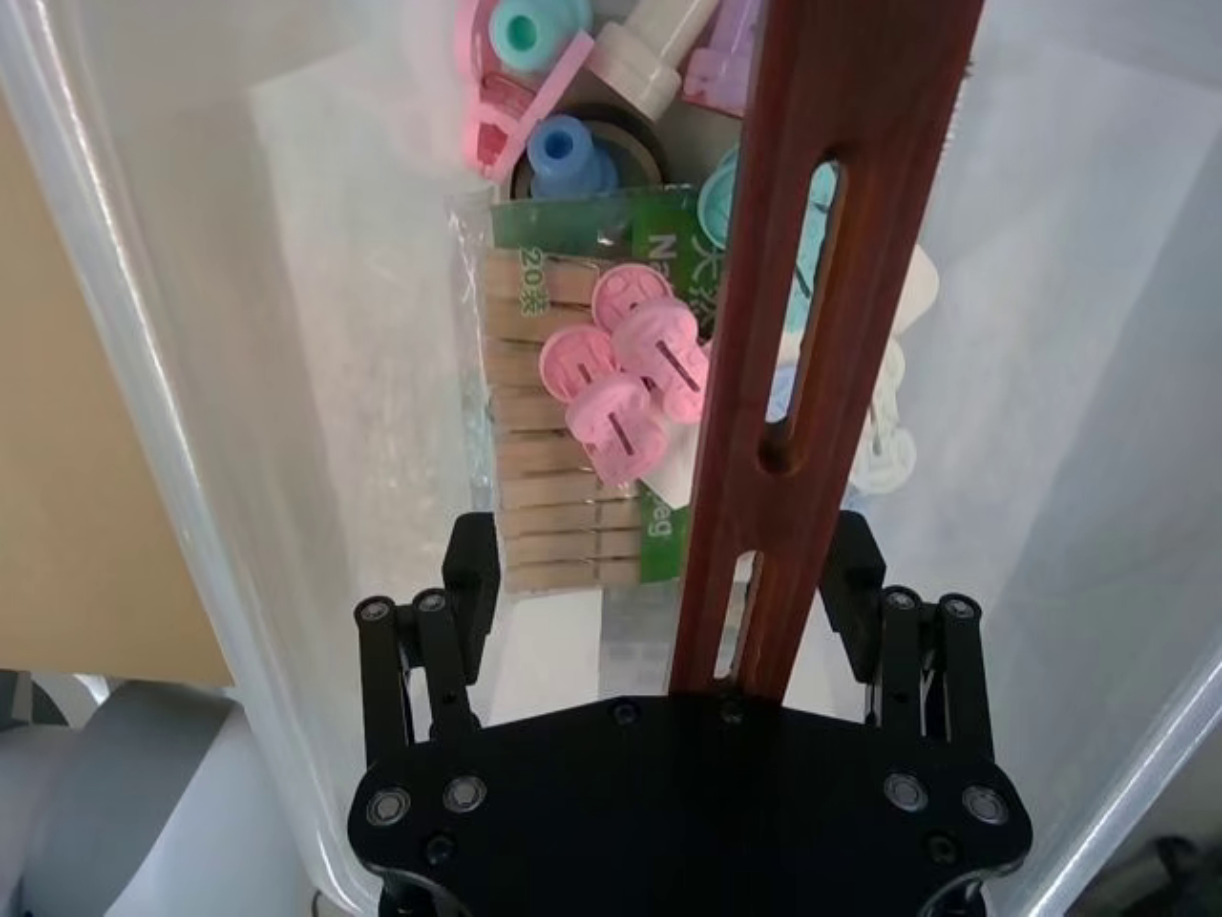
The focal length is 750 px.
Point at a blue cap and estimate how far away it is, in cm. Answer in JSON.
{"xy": [569, 167], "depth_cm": 21.5}
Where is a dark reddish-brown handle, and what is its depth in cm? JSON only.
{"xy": [860, 77], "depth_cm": 7.6}
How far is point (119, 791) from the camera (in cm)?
47.0
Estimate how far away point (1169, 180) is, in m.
0.231
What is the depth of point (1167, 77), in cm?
21.7
